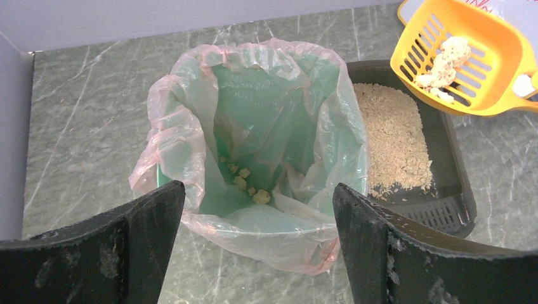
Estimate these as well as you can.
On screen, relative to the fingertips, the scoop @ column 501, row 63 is higher.
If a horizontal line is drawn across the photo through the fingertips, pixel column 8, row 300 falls below it.
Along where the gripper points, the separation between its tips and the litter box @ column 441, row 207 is 5.6in.
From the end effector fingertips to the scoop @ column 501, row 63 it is 10.6in.
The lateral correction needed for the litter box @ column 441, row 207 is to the right.
